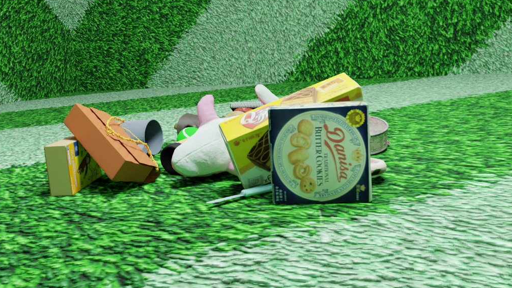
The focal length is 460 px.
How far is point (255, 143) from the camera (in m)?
0.731
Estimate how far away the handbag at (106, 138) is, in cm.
85.6
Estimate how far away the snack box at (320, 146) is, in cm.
68.3
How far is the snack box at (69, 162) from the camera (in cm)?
86.1
